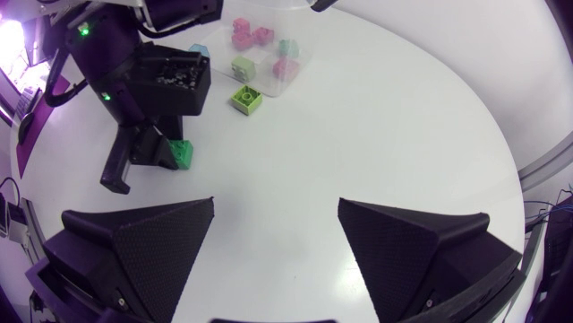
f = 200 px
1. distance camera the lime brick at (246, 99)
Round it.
29cm
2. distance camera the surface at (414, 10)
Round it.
35cm
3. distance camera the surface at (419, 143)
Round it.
28cm
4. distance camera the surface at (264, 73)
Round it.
26cm
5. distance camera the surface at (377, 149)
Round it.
27cm
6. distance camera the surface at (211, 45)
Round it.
26cm
